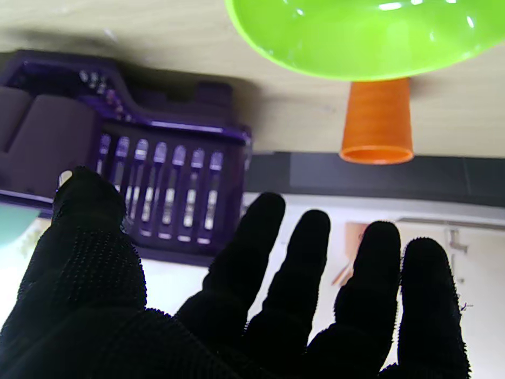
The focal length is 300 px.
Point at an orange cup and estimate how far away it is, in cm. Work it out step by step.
Pixel: (376, 141)
Edges: (346, 124), (410, 120)
Apparent size = √((410 - 346)² + (124 - 120)²) = 64 px
Actual size ≈ 5.8 cm
Distance from the camera = focal length · actual size / apparent size = 300 · 5.8 / 64 = 27.2 cm
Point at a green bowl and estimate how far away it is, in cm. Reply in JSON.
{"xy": [355, 34], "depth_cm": 20.5}
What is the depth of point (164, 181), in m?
0.315
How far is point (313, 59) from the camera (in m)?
0.207
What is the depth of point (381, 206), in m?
0.646
